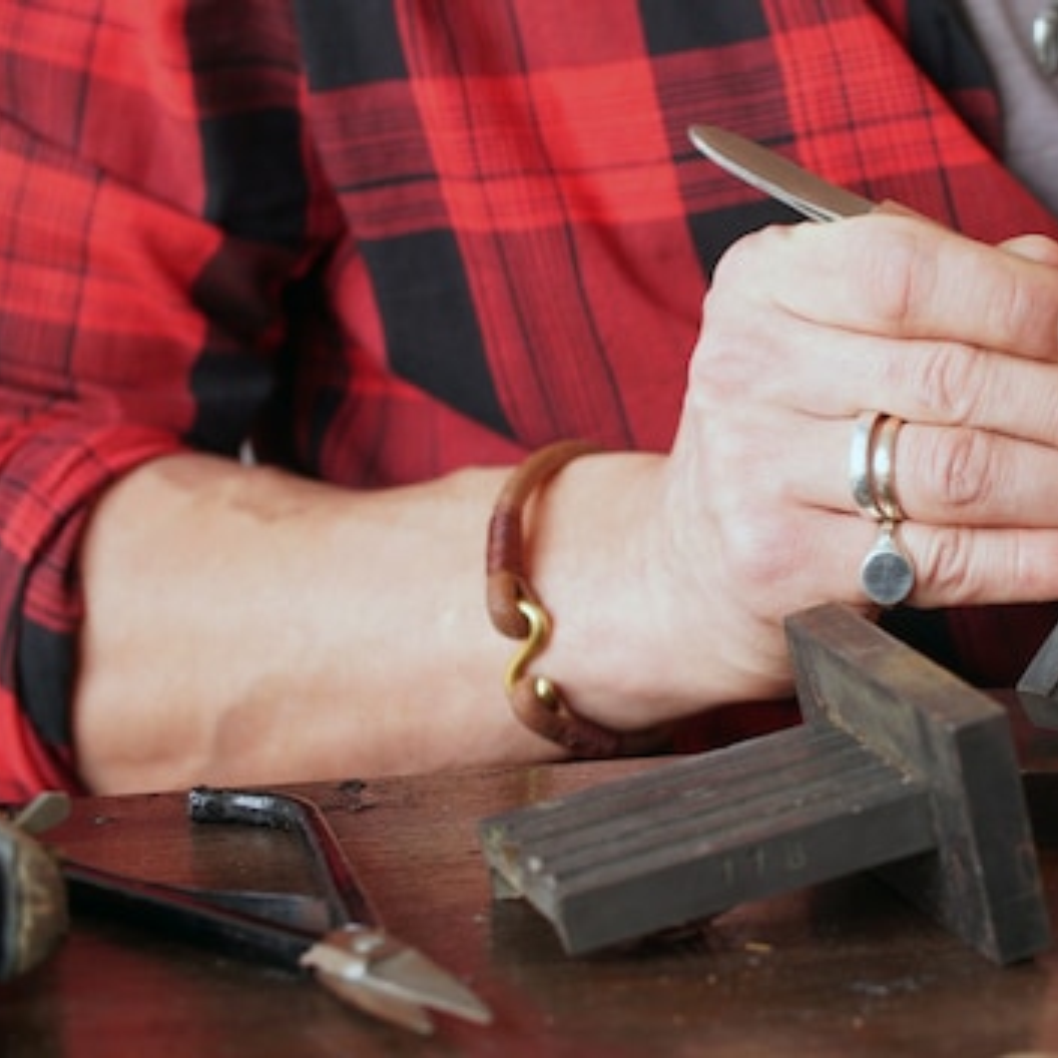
Please tell me the depth of the dark metal block @ (804, 813) as seen from the camera. Answer in centimeters. A rough figure will do.
=> ~59cm.
Let me know the depth of the pliers. Answer in centimeters. A rough figure will do.
=> ~61cm.
Length of the copper bracelet (centimeters)? A rough figure will do.
=> ~7cm.
At what distance from the camera does the copper bracelet appear (centimeters)? A rough figure will do.
=> ~79cm.
